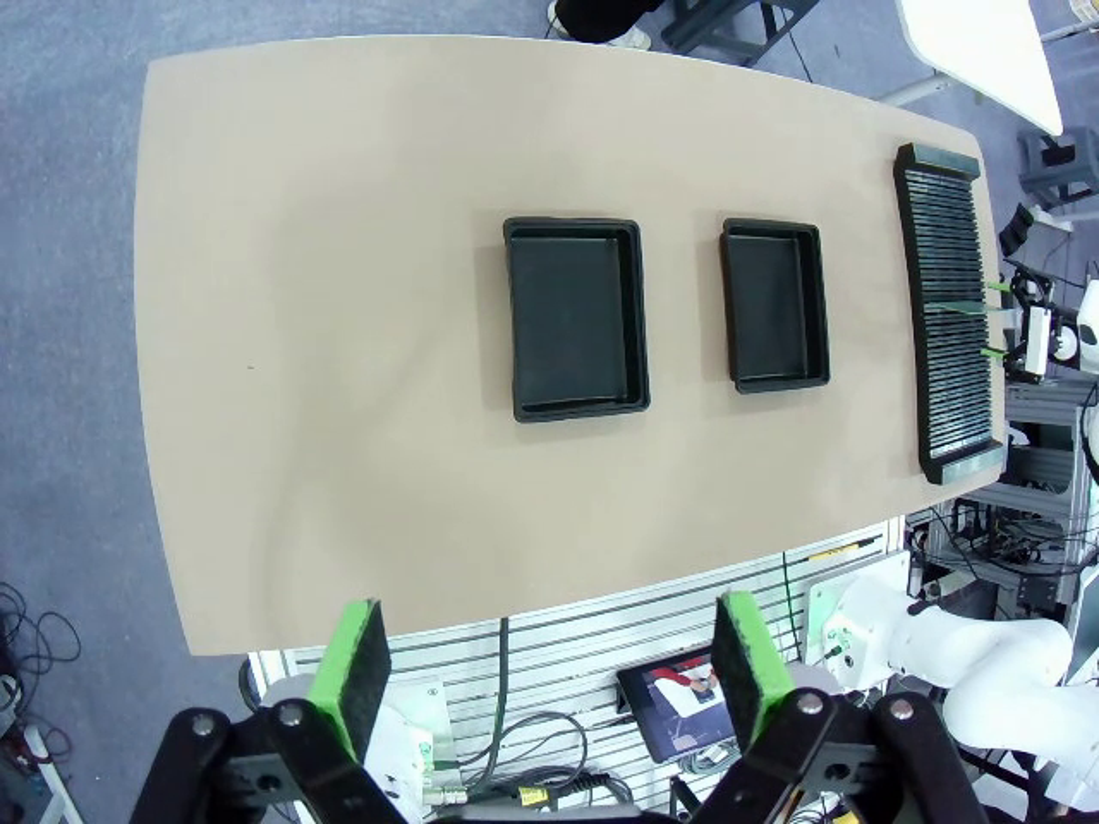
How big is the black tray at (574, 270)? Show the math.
True span ≈ 18.9 cm
Edges: (570, 220), (582, 415)
Span in the image = √((582 − 570)² + (415 − 220)²) = 195 px
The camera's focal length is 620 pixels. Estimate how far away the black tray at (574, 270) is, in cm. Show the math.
Distance = focal length × true span ÷ span in the image = 620 × 18.9 ÷ 195 = 60.1 cm
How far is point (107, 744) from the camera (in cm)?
122.4
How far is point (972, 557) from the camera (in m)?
1.75
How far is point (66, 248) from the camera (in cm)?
111.3
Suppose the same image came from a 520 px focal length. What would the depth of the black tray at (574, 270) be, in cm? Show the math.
Distance = focal length × true span ÷ span in the image = 520 × 18.9 ÷ 195 = 50.4 cm
